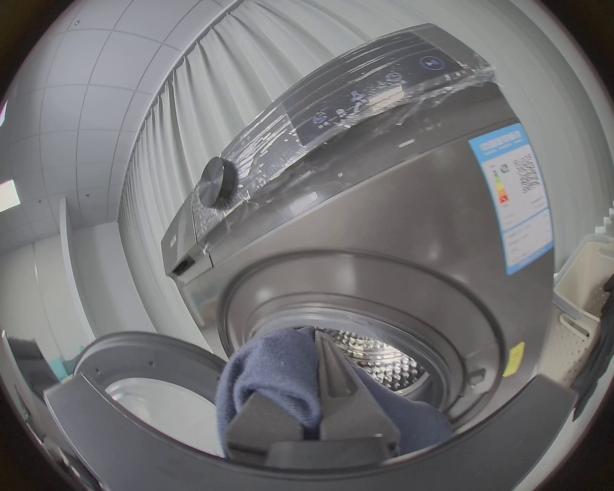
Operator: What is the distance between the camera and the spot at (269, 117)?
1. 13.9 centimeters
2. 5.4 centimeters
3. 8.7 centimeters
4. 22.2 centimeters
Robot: 1
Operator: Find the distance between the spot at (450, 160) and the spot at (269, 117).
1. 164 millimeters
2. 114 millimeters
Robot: 1
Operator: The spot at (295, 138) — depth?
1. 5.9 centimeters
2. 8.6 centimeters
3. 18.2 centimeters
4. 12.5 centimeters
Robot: 4
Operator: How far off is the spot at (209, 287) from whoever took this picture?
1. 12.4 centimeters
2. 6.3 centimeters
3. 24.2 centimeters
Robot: 3
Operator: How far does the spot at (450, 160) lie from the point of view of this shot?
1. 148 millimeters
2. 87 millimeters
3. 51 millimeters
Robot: 2
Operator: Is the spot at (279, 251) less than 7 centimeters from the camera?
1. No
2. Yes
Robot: 1
